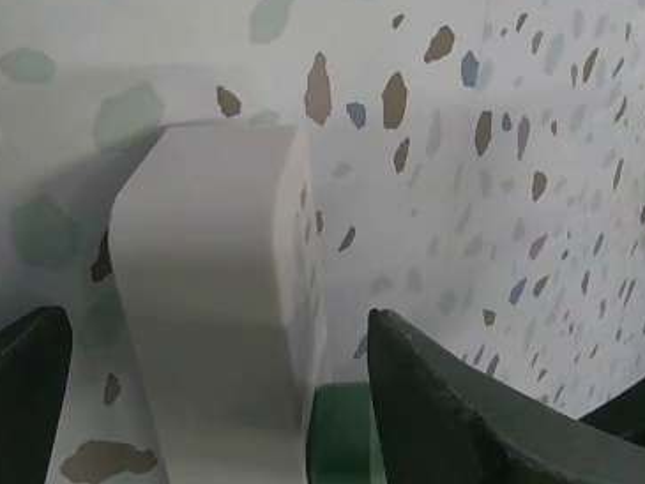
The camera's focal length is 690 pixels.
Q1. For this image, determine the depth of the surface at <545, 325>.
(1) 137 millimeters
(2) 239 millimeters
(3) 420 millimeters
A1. (3) 420 millimeters

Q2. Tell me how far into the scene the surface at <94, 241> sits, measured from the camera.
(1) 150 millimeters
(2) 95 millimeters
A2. (1) 150 millimeters

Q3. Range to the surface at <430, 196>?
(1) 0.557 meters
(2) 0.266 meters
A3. (2) 0.266 meters

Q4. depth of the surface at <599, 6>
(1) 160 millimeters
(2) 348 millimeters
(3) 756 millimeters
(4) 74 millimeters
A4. (2) 348 millimeters

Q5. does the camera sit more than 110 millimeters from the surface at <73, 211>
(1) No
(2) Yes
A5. (2) Yes

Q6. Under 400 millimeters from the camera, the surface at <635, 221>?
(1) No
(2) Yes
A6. (1) No

